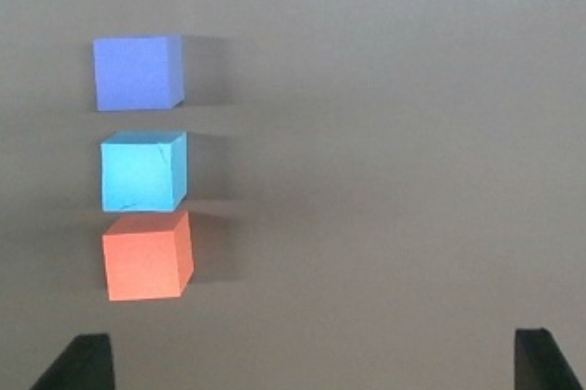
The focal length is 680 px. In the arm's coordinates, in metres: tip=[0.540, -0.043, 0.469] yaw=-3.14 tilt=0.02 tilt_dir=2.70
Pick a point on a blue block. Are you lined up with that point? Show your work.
Blue block: pixel (138, 71)
Where the gripper would land: (334, 97)
Gap right in the image ≈ -0.162 m
Gap up in the image ≈ 0.032 m
Image right, in the arm's axes = (cos(yaw), sin(yaw)) = (cos(-3.14), sin(-3.14)) = (-1.000, -0.002)
Image up, in the arm's axes = (-sin(yaw), cos(yaw)) = (0.002, -1.000)
Move = gap right × image right + gap up × image up = -0.162 × (-1.000, -0.002) + 0.032 × (0.002, -1.000) = (0.162, -0.032) m
Goal = tip + move = (0.540, -0.043) + (0.162, -0.032) = (0.702, -0.075) m
Distance to move = √(0.162² + (-0.032)²) = 0.165 m
Lined up (within 0.02 m)? 0.165 ≥ 0.02, so no
